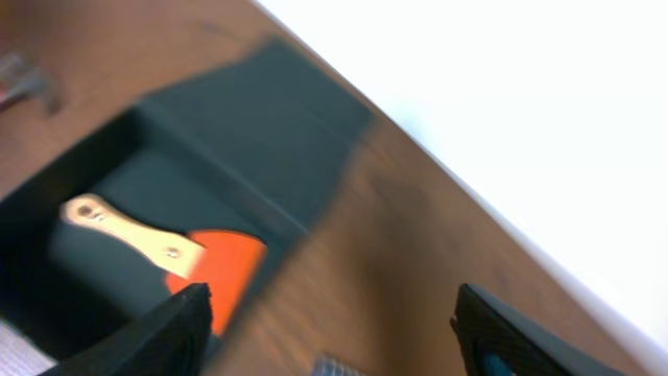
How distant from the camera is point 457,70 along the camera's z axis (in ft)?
1.284

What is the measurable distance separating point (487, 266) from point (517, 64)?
0.281 m

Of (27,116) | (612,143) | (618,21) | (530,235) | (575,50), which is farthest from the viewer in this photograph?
(530,235)

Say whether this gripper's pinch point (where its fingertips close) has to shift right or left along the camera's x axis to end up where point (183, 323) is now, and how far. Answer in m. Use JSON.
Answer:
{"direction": "left", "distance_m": 0.036}

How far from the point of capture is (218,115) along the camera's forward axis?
40.9 centimetres

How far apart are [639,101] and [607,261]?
0.257 meters

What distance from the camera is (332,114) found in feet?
1.551

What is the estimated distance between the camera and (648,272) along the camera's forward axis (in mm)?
442

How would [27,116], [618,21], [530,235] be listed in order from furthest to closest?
[530,235]
[27,116]
[618,21]

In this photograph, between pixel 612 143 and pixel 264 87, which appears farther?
pixel 264 87

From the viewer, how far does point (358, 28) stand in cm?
43.0

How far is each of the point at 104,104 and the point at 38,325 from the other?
221mm

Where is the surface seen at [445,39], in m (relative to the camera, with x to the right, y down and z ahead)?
(0.127, -0.163, 0.374)

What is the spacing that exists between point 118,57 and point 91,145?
0.154 m

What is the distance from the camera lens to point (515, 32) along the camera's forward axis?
0.330m

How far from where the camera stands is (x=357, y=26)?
1.404ft

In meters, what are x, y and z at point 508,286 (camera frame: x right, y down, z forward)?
(0.259, 0.146, 0.489)

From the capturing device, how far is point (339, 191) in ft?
1.435

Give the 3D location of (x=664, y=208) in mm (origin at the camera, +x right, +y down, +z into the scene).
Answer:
(371, 24, 374)

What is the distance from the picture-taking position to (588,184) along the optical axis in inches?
15.87

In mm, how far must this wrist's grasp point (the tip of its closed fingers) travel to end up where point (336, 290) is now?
311

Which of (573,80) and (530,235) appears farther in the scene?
(530,235)

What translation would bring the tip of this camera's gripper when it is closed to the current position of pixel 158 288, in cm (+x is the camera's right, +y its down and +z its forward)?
(-16.8, 6.5, 23.2)

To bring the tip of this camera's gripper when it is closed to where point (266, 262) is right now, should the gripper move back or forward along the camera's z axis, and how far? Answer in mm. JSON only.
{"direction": "forward", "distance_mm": 280}

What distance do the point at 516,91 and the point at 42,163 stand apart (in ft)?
1.616

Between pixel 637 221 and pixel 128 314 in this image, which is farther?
pixel 637 221

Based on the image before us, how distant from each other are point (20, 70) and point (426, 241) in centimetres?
50.3
